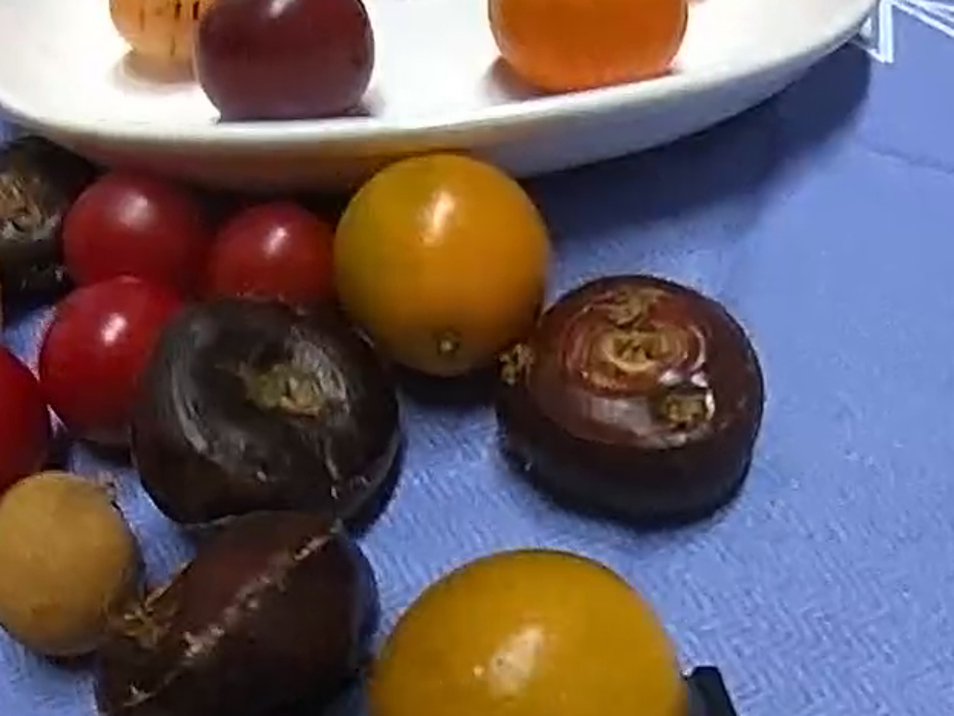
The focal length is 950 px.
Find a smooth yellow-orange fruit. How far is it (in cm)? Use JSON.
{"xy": [526, 696], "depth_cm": 9.7}
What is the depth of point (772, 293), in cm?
17.7
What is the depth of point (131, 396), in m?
0.15
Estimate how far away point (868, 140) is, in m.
0.21
